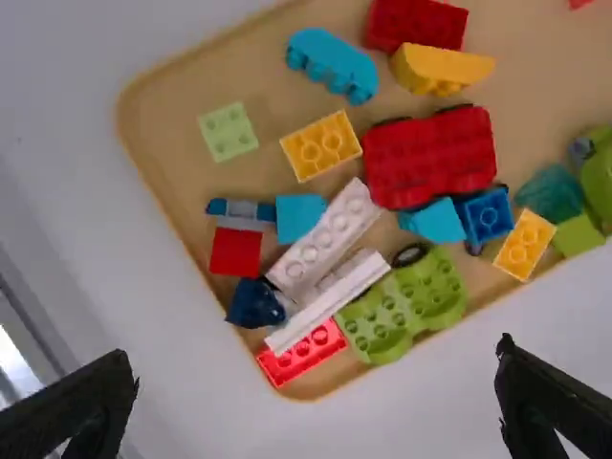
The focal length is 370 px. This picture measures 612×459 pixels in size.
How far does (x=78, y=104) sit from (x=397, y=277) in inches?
9.99

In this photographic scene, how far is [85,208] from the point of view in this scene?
0.265 meters

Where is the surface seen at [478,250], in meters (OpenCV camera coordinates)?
(0.128, 0.013, 0.291)

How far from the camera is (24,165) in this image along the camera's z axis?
0.841ft

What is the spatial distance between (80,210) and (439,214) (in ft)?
0.830

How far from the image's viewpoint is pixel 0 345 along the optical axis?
238 millimetres

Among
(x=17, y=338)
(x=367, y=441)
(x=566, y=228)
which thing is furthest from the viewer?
(x=367, y=441)

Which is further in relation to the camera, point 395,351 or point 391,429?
point 391,429

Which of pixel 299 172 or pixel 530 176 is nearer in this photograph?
pixel 299 172

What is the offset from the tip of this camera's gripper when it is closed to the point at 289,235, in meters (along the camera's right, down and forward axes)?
(-0.017, -0.033, 0.153)

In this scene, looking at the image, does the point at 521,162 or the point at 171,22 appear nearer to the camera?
the point at 171,22

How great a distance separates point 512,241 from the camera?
0.276 meters

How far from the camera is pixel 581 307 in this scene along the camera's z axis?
0.319m

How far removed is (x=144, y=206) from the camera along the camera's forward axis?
0.880 feet

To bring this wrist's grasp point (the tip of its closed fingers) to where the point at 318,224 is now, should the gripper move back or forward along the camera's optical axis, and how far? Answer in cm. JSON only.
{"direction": "forward", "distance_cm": 16.9}

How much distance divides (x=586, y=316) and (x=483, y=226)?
14.9 centimetres

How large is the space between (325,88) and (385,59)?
4.7 cm

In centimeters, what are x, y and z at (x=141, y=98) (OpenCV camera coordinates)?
(-11.9, -9.3, 25.5)

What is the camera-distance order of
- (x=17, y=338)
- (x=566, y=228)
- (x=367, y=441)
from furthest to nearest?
1. (x=367, y=441)
2. (x=566, y=228)
3. (x=17, y=338)

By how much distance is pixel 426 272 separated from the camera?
0.870ft

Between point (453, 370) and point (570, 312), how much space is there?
0.114 metres

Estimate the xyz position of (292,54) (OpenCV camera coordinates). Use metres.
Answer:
(-0.014, -0.115, 0.240)

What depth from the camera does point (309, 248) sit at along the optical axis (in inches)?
10.43

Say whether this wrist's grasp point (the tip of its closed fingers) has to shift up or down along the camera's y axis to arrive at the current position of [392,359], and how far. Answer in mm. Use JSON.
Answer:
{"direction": "down", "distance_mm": 57}

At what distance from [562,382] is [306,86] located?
241 mm

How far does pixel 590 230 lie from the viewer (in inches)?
10.81

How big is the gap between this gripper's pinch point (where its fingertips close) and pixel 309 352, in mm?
198
